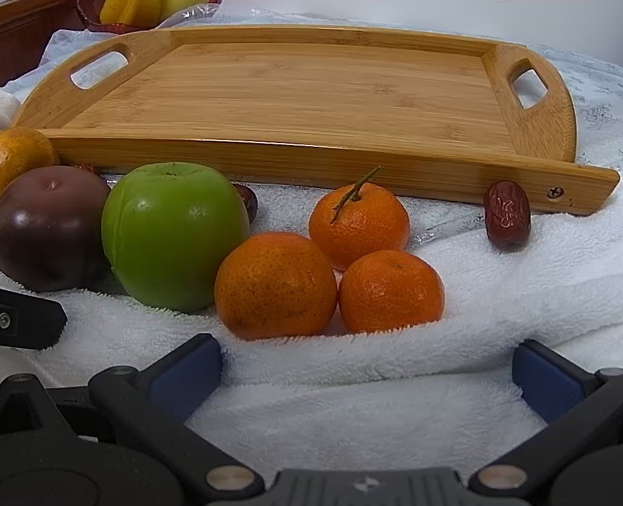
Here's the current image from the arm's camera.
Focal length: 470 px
Input: How much distance separates the camera from the surface at x=159, y=1, in metres? Roughly is fine.
Output: 0.51 m
Input: Report the depth difference of the surface at x=113, y=160 with respect to the surface at x=233, y=405. In metres, please. Roughly is fine.
Output: 0.10 m
Input: Looking at this photo, would you say the surface at x=498, y=29 is nearer to the camera than the surface at x=148, y=450?
Output: Nope
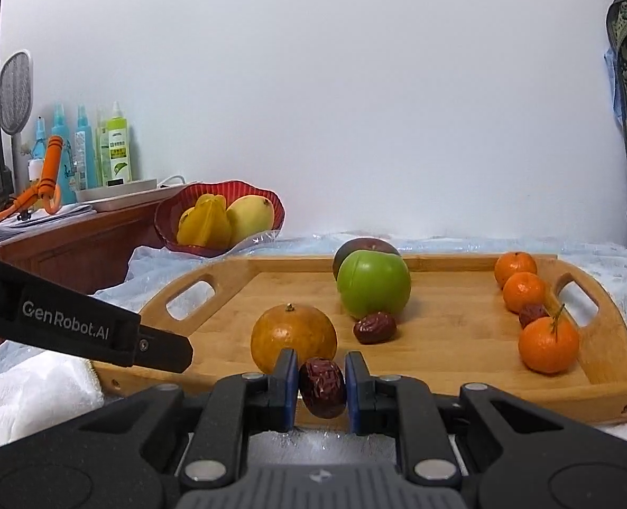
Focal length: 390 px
Input: How much distance separates the camera from the surface at x=450, y=376, in metres? Roughly is fine.
Output: 0.22 m
Input: Looking at this photo, would you say the surface at x=313, y=184 is nearer to the camera than the surface at x=449, y=240?
Output: Nope
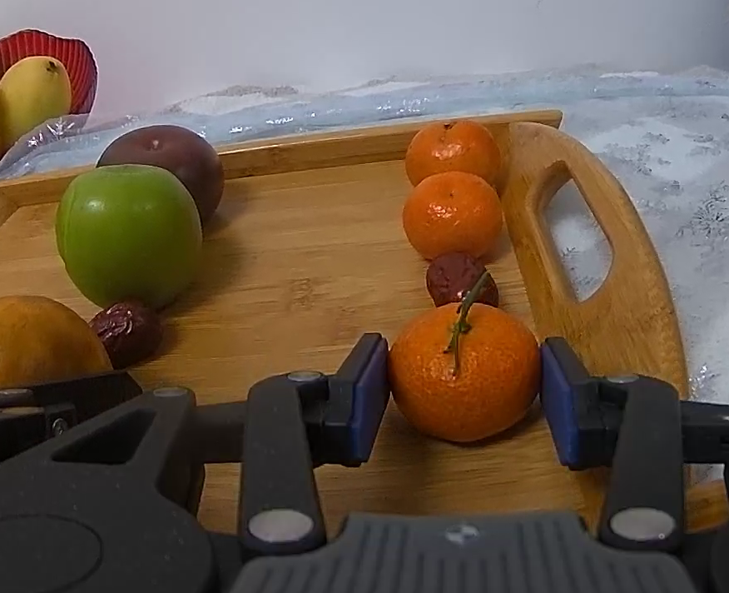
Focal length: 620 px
Input: How much distance separates the camera from the surface at x=343, y=271, in metres? Roughly is fine.
Output: 0.24 m
Input: Looking at this photo, would you say the surface at x=183, y=520 is nearer to the camera than the surface at x=557, y=197?
Output: Yep
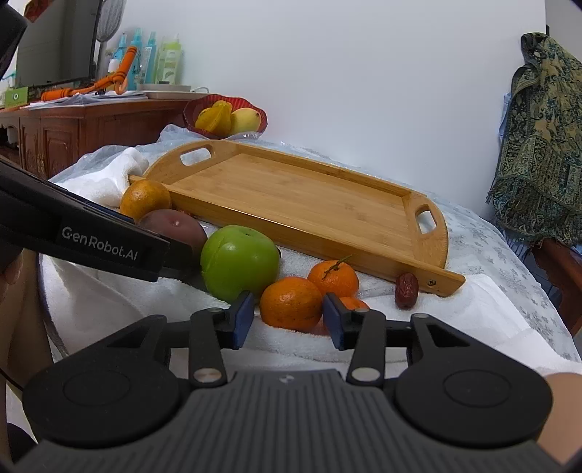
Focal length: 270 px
Input: How much distance separates the camera from the surface at x=452, y=85, in metres? Roughly is fine.
Output: 0.60 m
Input: Looking at this photo, would you say the surface at x=350, y=295 is nearer to the camera than the surface at x=132, y=28?
Output: Yep
